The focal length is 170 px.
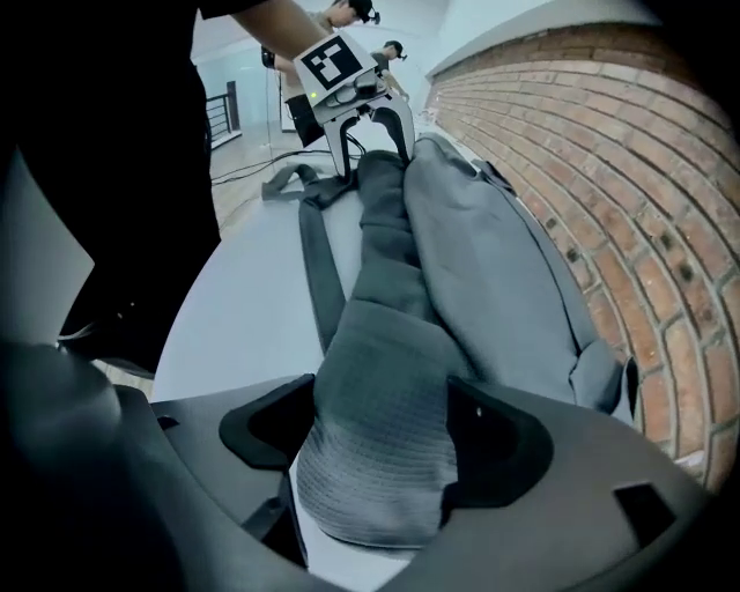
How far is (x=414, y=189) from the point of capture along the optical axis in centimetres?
18.6

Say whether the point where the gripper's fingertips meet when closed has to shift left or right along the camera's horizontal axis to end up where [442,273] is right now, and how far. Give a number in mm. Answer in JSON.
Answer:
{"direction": "right", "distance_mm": 52}

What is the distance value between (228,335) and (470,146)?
1196mm

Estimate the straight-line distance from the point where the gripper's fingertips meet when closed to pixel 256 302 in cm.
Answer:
11.1

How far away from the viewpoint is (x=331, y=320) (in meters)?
0.13

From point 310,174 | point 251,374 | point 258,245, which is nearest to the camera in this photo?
point 251,374

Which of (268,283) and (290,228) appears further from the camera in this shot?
(290,228)

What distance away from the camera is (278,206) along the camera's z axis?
192 millimetres

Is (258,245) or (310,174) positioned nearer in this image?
(258,245)

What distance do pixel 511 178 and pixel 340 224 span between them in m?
0.65

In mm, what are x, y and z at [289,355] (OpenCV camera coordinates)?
(-65, 44, 116)

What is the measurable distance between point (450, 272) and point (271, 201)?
23.8 cm

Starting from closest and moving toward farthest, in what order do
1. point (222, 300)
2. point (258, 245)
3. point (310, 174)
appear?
point (222, 300), point (258, 245), point (310, 174)

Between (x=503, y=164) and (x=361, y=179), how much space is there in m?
0.65

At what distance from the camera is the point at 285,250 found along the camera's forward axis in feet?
0.53

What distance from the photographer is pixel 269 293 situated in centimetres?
13.6

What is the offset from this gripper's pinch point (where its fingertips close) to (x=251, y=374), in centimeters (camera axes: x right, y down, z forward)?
(-8.7, 0.5, -0.1)

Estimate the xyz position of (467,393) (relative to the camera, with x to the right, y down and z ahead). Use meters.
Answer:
(0.036, 0.040, 0.062)

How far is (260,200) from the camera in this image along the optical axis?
7.80 inches

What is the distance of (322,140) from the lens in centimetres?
32.6

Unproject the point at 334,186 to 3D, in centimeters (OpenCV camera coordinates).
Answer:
(-6.0, -14.9, 21.1)

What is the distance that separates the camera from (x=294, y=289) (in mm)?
142

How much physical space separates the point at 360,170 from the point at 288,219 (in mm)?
125

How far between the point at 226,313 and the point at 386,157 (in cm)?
28.3

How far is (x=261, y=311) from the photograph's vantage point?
12.8cm

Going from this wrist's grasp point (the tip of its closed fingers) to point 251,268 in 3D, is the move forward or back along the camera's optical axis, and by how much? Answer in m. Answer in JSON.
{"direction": "forward", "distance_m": 0.039}
